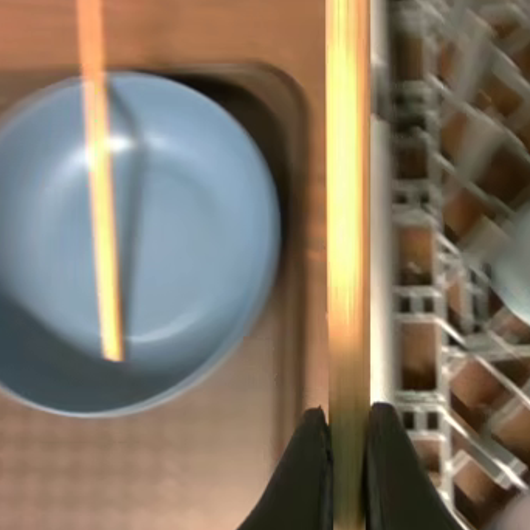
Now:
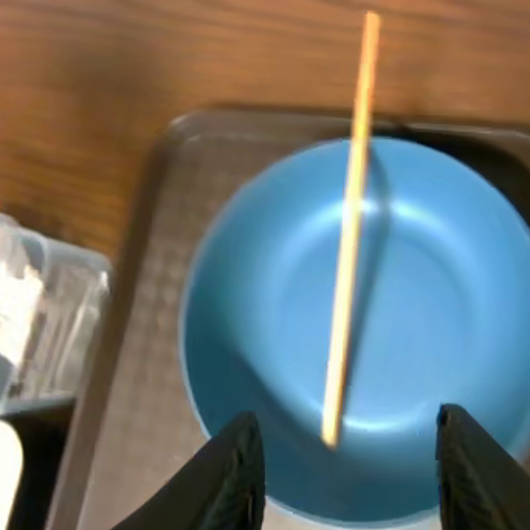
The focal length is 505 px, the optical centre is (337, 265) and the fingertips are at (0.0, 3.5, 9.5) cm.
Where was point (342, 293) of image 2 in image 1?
[102, 232]
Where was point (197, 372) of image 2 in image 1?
out of view
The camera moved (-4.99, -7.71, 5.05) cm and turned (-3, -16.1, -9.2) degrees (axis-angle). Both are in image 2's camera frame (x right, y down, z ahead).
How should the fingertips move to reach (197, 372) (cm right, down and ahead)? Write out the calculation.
Same point in image 1: out of view, so can't triangulate
Depth ≈ 29.0 cm
Right of the camera = (x - centre x) × depth / focal length = (197 - 337) × 29.0 / 505 = -8.0 cm
Down from the camera = (y - centre y) × depth / focal length = (372 - 265) × 29.0 / 505 = 6.1 cm
Offset = (right, down, depth) - fingertips = (-8.0, 6.1, 29.0) - (0.0, 3.5, 9.5) = (-8.0, 2.6, 19.5) cm
Between the fingers? no
